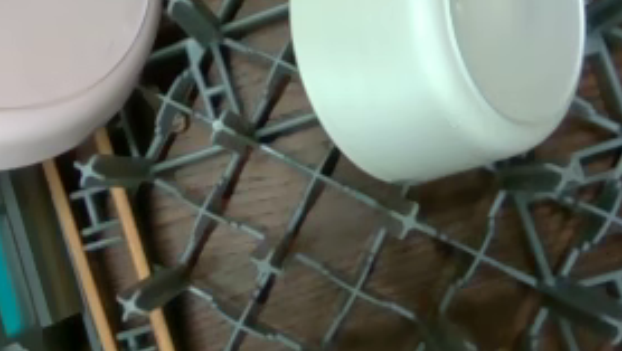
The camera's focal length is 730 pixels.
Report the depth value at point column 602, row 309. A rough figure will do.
32 cm.
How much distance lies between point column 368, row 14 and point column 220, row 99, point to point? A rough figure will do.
13 cm.
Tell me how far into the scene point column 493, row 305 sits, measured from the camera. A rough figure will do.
34 cm.
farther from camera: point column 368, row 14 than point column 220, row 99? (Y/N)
N.
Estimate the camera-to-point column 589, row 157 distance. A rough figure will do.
34 cm.
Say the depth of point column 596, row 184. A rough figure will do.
34 cm.
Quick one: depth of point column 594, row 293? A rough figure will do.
32 cm.
